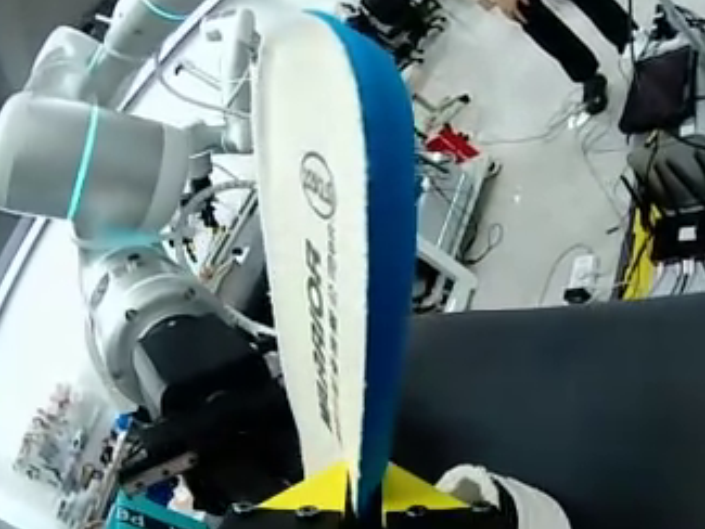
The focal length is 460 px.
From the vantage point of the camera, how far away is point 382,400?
87 mm

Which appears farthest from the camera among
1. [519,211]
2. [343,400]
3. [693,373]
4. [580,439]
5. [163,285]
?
[519,211]

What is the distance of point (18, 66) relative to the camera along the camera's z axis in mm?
2718

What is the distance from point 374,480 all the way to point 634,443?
15.1 centimetres

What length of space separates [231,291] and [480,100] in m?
2.21

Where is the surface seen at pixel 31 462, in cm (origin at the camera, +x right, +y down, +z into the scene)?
(-330.3, 193.5, 349.8)

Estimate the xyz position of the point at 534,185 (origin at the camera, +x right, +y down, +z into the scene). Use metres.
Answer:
(0.737, -0.332, 1.748)

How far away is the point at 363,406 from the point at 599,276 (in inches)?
52.03

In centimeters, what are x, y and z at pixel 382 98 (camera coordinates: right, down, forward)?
(0.5, -2.9, 7.6)

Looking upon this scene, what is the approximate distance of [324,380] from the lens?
0.11 metres

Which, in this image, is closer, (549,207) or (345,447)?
(345,447)

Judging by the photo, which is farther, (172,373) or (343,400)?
(172,373)

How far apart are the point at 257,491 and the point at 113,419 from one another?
469.2 cm

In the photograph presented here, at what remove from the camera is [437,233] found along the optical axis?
1.81 m

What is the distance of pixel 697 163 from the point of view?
2.482ft

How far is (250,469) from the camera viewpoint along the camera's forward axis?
0.20 metres

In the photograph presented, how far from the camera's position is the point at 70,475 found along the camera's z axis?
3.66 metres

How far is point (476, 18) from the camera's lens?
3.95m

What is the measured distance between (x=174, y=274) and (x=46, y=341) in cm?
461.2

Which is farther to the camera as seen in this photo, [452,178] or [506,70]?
[506,70]

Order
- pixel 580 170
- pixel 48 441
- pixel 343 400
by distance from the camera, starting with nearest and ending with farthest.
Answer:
pixel 343 400 < pixel 580 170 < pixel 48 441

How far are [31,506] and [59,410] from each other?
3.517 feet

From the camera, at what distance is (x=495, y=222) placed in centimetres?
185.4
